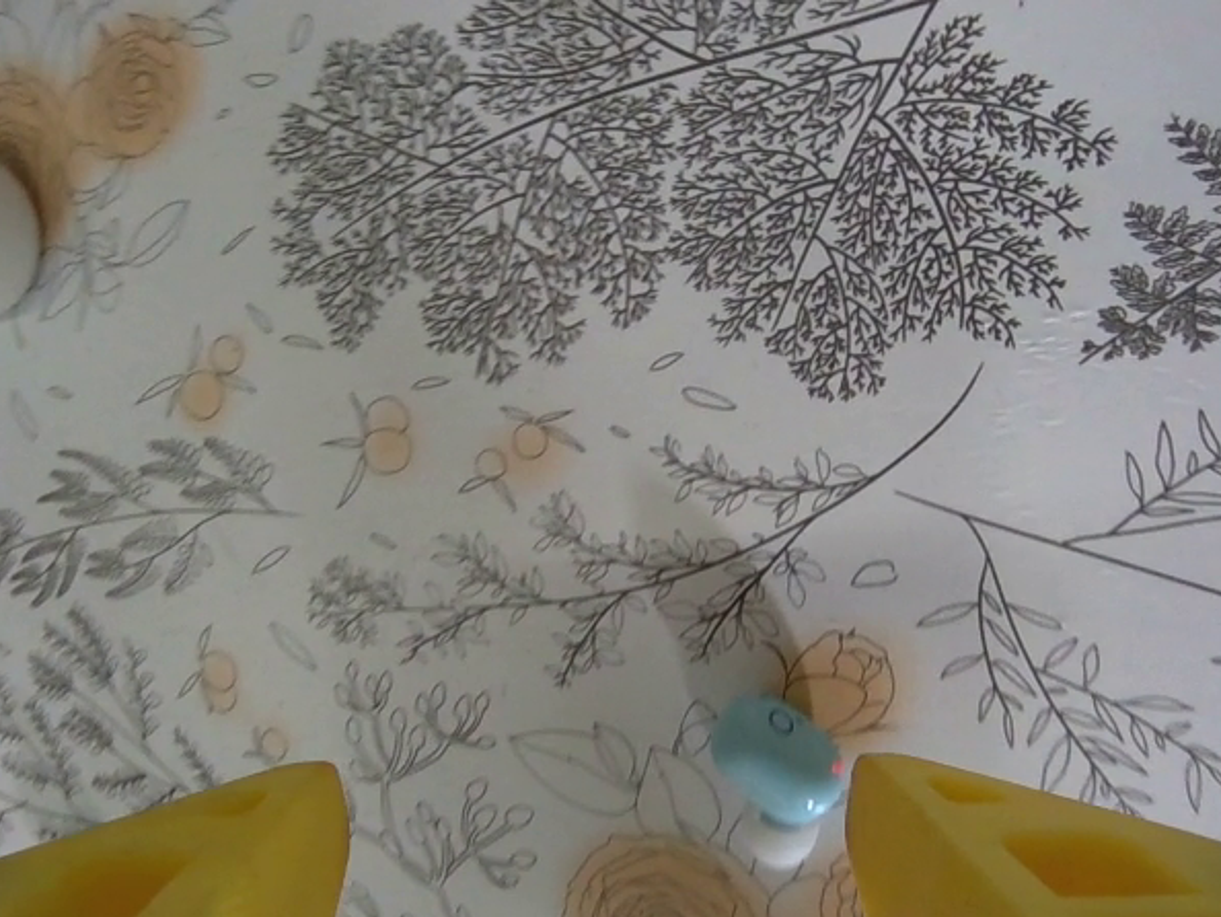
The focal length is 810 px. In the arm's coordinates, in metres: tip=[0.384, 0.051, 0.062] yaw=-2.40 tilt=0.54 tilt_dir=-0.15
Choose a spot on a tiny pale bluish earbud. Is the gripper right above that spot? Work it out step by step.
Tiny pale bluish earbud: pixel (784, 765)
Going straight down, the gripper lands at: (692, 689)
Offset right in the image: about 0.017 m
Offset up in the image: about -0.006 m
Image right, in the arm's axes = (cos(yaw), sin(yaw)) = (cos(-2.40), sin(-2.40)) = (-0.737, -0.675)
Image up, in the arm's axes = (-sin(yaw), cos(yaw)) = (0.675, -0.737)
Move = offset right * image right + offset up * image up = 0.017 * (-0.737, -0.675) + (-0.006) * (0.675, -0.737) = (-0.017, -0.007) m
Goal = tip + move = (0.384, 0.051) + (-0.017, -0.007) = (0.367, 0.044) m
Length of the move = sqrt((-0.017)^2 + (-0.007)^2) = 0.018 m
Lined up (within 0.02 m)? 0.018 < 0.02, so yes
